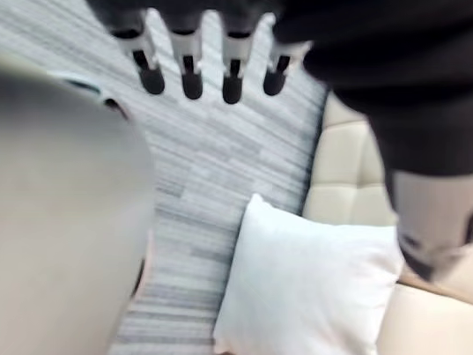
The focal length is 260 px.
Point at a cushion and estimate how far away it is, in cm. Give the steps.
Pixel: (310, 285)
Edges: (230, 273), (384, 310)
Span in the image = sqrt((384 - 230)**2 + (310 - 273)**2) = 158 px
Physical span ~ 31.9 cm
Depth = focal length * physical span / span in the image = 260 * 31.9 / 158 = 52.5 cm
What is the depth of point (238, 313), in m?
0.592
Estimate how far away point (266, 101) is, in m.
0.816
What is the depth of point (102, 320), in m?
0.159
